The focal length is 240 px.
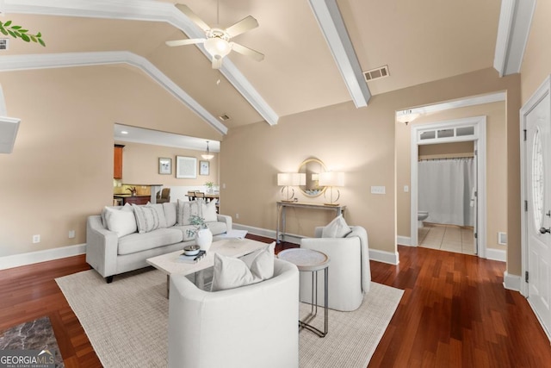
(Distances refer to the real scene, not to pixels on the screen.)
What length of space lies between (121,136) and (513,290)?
9.05m

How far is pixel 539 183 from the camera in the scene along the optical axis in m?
2.30

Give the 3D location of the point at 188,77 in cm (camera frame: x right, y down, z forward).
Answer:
(-170, -208, 460)

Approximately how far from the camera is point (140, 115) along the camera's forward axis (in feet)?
15.3

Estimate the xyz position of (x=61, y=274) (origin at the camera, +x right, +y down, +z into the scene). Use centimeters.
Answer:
(-287, 121, 317)

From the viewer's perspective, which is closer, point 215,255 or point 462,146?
point 215,255

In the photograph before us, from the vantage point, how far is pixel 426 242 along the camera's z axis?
4969 mm

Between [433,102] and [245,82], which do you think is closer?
[433,102]

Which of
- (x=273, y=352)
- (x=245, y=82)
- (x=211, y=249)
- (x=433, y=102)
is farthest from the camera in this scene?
(x=245, y=82)

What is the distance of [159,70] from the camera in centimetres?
462

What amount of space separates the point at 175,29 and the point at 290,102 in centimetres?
221

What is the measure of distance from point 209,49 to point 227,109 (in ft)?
9.47

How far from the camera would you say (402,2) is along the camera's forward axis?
2578mm

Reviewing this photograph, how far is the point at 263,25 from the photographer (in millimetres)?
3227

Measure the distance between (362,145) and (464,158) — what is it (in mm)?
4193

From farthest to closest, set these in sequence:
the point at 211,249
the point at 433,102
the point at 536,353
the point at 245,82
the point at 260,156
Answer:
the point at 260,156
the point at 245,82
the point at 433,102
the point at 211,249
the point at 536,353

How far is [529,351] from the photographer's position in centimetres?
182

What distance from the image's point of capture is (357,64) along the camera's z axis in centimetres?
344

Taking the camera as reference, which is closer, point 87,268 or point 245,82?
point 87,268

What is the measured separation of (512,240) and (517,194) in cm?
55

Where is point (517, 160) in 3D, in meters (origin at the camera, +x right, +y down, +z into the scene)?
(2.84, -0.27, 2.77)

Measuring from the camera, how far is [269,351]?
135cm

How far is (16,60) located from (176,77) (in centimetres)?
220
